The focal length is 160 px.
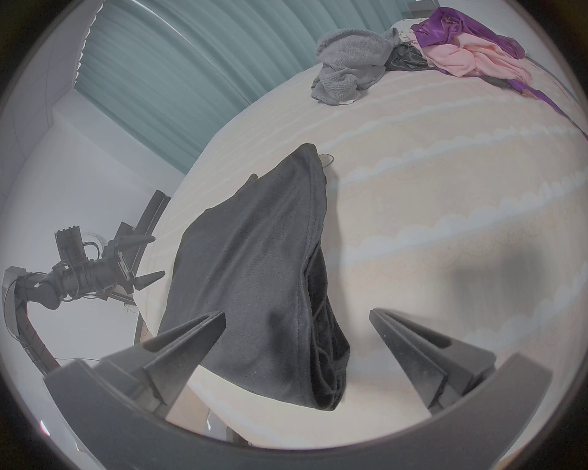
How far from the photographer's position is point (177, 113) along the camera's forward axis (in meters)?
1.23

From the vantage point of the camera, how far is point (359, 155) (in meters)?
0.15

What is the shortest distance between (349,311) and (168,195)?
2.67m

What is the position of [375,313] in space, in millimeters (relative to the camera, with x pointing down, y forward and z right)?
(46, 82, 48)

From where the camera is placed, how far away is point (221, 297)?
0.480 feet

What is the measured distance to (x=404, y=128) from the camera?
0.435 feet

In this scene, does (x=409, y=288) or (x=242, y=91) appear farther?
(x=242, y=91)

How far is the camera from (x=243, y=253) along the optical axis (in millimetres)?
158

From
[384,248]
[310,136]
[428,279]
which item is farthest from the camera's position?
[310,136]

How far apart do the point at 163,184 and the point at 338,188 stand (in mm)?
2663

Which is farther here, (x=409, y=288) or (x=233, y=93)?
(x=233, y=93)

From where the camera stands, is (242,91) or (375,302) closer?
(375,302)

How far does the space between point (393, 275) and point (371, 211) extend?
0.175 feet

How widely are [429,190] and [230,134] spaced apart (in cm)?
85.2

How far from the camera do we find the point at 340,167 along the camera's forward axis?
0.524ft

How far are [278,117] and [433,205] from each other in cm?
43.1

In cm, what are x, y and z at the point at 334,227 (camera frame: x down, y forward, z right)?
(-0.6, 13.2, 3.4)

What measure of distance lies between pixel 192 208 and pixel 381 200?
1.545ft

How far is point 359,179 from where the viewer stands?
5.49 inches

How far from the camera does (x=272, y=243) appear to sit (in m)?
0.14

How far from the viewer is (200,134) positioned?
1.50 m

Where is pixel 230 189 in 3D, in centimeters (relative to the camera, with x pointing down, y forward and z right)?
(-9.0, 29.9, -12.8)

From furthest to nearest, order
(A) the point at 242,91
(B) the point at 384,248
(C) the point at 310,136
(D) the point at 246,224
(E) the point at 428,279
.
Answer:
1. (A) the point at 242,91
2. (C) the point at 310,136
3. (D) the point at 246,224
4. (B) the point at 384,248
5. (E) the point at 428,279
